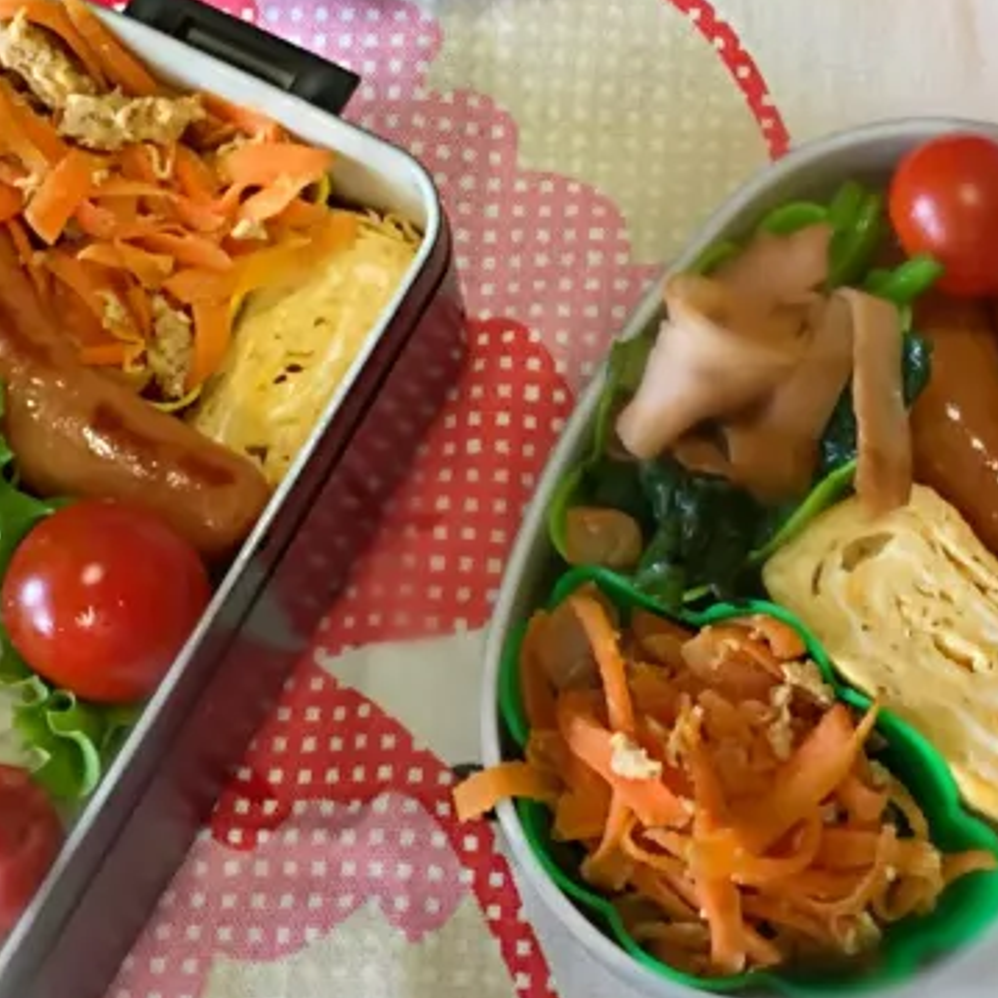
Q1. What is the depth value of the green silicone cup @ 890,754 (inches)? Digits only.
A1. 17.9

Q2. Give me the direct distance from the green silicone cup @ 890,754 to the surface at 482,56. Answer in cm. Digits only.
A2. 16.3

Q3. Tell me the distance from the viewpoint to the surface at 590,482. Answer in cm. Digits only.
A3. 47.8

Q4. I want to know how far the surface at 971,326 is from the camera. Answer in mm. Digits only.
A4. 490

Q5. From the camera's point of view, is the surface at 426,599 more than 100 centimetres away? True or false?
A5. false

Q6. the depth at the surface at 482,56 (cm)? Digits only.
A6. 54.5

